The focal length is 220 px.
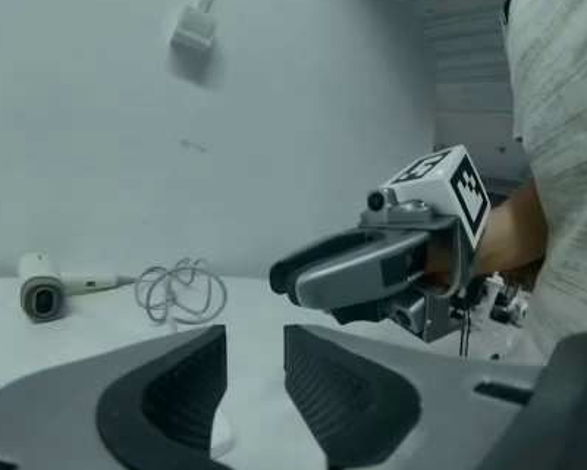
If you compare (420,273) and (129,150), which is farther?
(129,150)

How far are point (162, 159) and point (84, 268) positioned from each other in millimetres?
280

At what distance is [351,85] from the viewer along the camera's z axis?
30.95 inches

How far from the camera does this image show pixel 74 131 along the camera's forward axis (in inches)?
10.19

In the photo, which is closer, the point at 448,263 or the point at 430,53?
the point at 448,263

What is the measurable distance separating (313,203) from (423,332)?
2.107 feet

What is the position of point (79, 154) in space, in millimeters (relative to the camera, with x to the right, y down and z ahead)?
(-387, -146, 279)

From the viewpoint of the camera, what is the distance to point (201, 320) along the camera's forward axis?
340 millimetres

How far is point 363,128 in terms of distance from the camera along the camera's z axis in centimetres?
91.1

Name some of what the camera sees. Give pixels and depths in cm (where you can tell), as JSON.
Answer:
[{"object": "dryer", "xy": [40, 290]}, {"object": "small box", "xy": [192, 33], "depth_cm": 32.2}]

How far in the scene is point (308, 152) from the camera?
704 millimetres

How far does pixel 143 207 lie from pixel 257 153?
323mm

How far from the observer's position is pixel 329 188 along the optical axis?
32.65 inches

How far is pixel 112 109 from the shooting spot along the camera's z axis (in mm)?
297

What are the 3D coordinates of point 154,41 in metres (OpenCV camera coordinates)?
(-0.273, -0.403, 0.306)

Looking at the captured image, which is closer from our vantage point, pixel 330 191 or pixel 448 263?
pixel 448 263

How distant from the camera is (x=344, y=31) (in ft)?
2.240

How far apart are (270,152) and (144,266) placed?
0.443m
